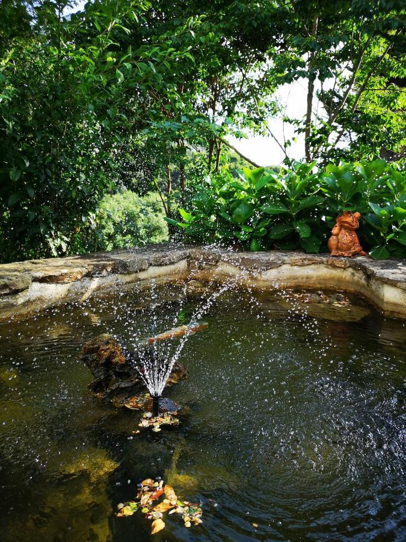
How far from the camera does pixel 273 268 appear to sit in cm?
477

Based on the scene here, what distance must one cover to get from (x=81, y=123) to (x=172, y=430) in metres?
3.80

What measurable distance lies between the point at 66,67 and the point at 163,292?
8.51 ft

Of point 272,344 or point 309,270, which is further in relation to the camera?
point 309,270

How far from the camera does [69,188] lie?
4.43m

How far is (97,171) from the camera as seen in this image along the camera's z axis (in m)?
4.76

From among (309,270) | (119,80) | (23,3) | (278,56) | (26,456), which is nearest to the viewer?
(23,3)

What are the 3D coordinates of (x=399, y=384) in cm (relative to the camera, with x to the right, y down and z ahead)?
(128, 74, 251)

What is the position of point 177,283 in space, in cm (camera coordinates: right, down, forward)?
(-33, 16, 497)

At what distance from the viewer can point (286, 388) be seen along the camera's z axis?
8.08 ft

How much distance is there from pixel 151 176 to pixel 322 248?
4.47m

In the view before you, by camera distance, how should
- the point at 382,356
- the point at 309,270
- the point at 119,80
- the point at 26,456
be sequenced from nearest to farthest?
1. the point at 26,456
2. the point at 382,356
3. the point at 119,80
4. the point at 309,270

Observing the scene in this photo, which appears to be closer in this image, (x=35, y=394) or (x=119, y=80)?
(x=35, y=394)

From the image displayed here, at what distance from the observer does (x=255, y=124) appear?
890 centimetres

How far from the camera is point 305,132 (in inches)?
307

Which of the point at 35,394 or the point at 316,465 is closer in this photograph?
the point at 316,465

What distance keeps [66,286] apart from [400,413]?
3140 mm

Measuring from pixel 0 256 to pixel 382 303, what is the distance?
14.4 feet

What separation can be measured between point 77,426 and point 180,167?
23.9ft

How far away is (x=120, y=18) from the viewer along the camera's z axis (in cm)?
378

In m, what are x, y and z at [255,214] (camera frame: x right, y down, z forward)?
(0.77, -0.84, 5.67)

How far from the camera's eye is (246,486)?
1651 millimetres

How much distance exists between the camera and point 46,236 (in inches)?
180
